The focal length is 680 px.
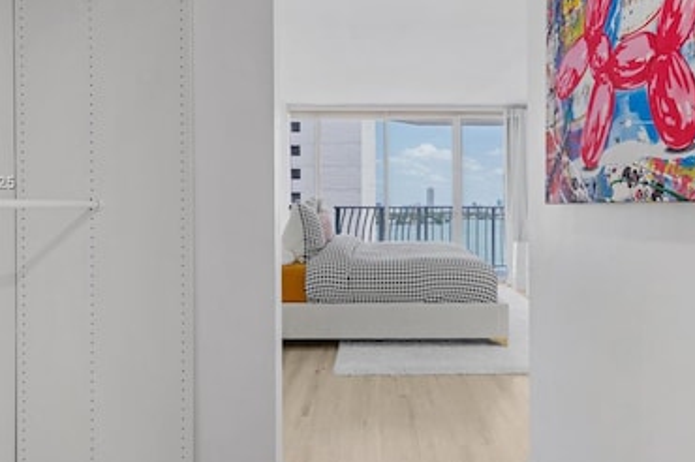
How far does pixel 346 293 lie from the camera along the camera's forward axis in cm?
517

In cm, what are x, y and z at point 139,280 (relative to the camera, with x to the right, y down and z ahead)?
(-72, 17, 240)

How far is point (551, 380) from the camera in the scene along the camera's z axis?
2250mm

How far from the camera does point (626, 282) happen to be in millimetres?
1555

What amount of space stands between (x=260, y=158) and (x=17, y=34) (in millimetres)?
920

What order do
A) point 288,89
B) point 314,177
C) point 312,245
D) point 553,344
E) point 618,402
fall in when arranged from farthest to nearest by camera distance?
1. point 314,177
2. point 288,89
3. point 312,245
4. point 553,344
5. point 618,402

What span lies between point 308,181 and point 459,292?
13.6ft

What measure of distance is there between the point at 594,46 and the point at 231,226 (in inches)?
53.4

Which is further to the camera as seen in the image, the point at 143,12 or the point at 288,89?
the point at 288,89

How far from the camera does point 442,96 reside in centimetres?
783

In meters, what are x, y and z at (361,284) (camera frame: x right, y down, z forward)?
(0.11, 0.40, 5.16)

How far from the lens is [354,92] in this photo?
7588 millimetres

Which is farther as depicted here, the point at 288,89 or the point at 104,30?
the point at 288,89

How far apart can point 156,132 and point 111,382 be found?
88cm

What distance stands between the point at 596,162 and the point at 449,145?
7195 mm

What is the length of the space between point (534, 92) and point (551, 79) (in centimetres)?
39

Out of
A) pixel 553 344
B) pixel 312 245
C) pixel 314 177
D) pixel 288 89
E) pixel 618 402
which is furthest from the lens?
pixel 314 177

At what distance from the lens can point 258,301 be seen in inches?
95.5

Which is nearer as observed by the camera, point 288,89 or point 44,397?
point 44,397

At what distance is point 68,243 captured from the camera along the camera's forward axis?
2385mm

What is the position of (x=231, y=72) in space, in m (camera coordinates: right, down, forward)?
(-0.40, -0.56, 2.36)

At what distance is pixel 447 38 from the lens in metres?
4.97

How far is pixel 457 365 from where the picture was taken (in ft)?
15.0
